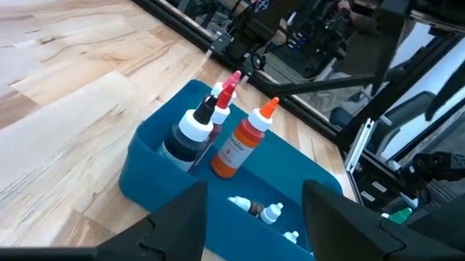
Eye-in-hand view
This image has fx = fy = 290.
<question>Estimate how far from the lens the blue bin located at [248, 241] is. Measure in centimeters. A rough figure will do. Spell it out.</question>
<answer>Twenty-six centimetres.</answer>
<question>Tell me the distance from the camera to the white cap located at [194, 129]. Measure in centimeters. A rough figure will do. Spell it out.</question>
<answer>Twenty-five centimetres.</answer>
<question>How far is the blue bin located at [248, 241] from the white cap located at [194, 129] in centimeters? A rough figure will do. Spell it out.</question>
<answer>Eleven centimetres.</answer>
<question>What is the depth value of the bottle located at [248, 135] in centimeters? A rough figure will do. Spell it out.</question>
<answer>Thirty-four centimetres.</answer>
